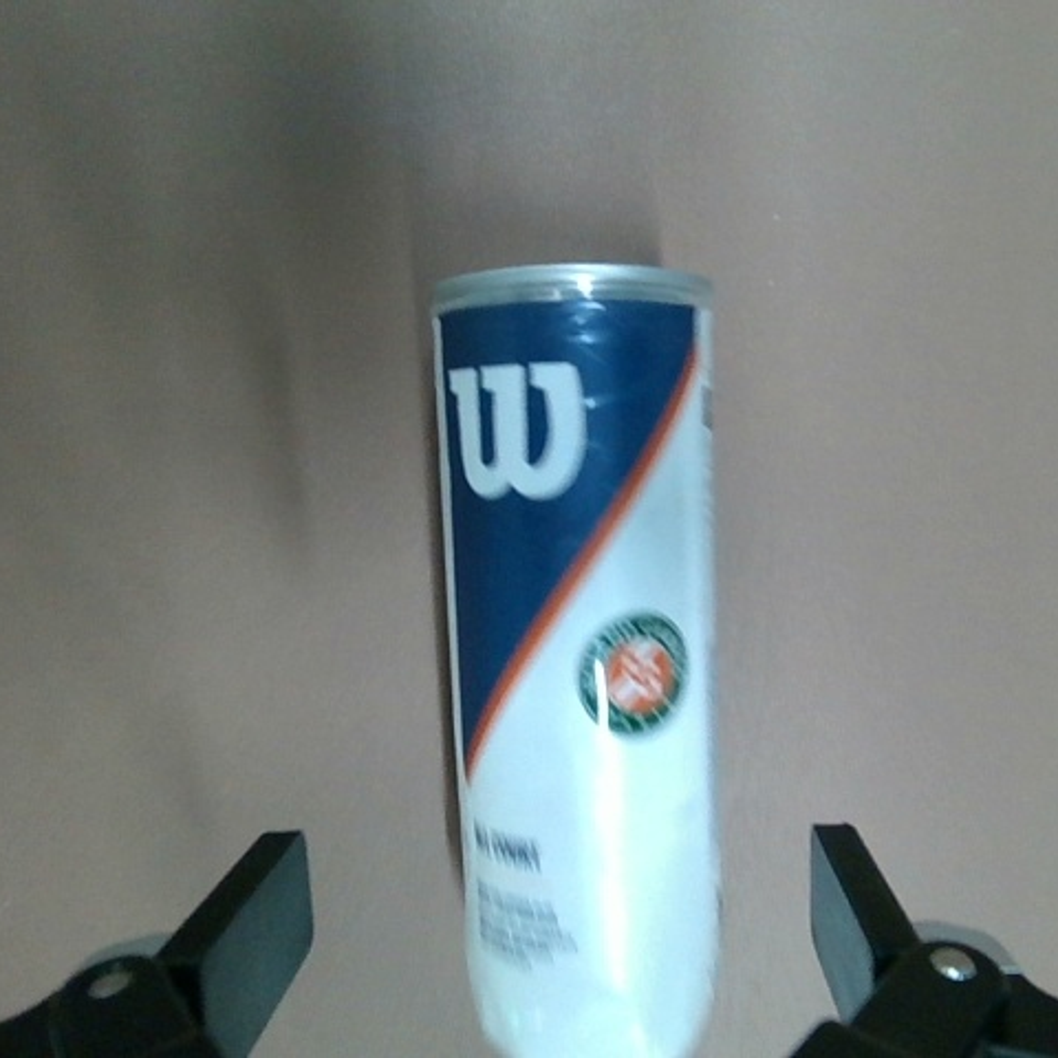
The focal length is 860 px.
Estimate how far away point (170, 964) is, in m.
0.11
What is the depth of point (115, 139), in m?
0.23
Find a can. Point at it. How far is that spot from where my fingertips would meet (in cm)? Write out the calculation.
Where the fingertips would meet: pixel (561, 843), depth ≈ 16.4 cm
Can: pixel (571, 364), depth ≈ 18.5 cm
Ahead = object depth - fingertip depth = 18.5 - 16.4 = 2.1 cm
Right of the fingertips ≈ 0.1 cm
Down from the fingertips ≈ -9.6 cm
Straight-line distance = √(ahead² + right² + down²) = √(2.1² + 0.1² + (-9.6)²) = 9.8 cm
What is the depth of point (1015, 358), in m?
0.26
